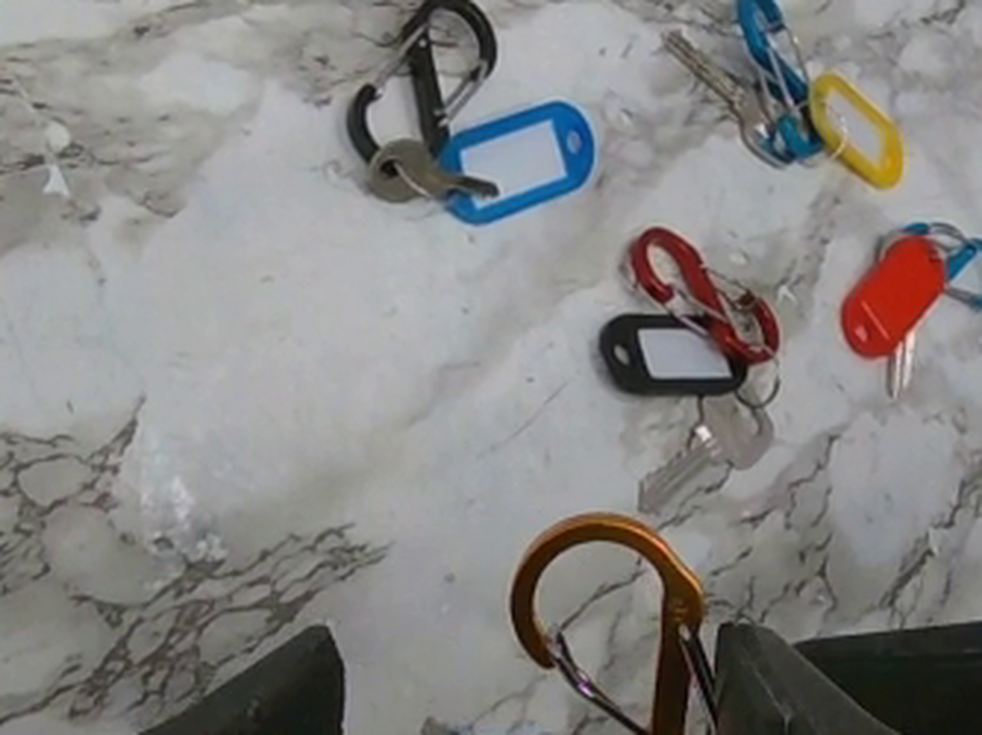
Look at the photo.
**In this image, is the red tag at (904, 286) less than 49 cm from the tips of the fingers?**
Yes

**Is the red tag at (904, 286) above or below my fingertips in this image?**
Above

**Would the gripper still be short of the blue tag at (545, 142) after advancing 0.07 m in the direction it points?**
Yes

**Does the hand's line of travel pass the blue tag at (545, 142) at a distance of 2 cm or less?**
No

